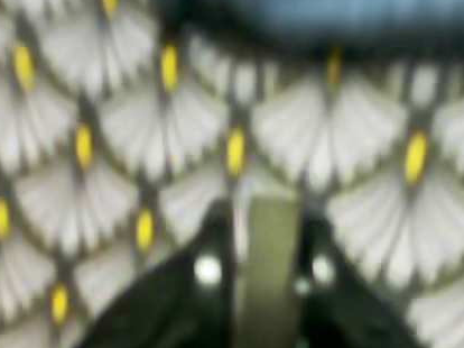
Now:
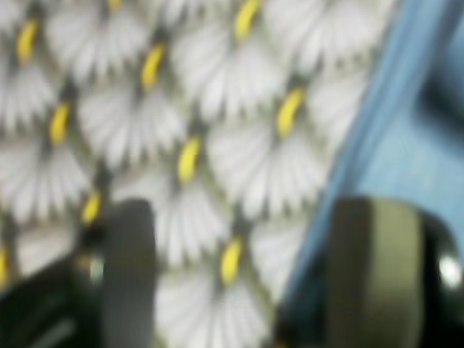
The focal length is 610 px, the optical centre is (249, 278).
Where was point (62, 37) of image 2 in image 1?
out of view
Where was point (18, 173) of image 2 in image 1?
out of view
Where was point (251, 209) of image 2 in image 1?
out of view
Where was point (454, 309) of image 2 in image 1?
on the gripper
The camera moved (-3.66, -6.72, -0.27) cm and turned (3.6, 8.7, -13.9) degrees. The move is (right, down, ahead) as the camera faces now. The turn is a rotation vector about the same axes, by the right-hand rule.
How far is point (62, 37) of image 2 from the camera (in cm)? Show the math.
Match in image 1: out of view, so can't triangulate
Depth by eye ≈ 16.7 cm
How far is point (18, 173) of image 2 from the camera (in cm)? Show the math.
Match in image 1: out of view, so can't triangulate
Depth by eye ≈ 16.1 cm
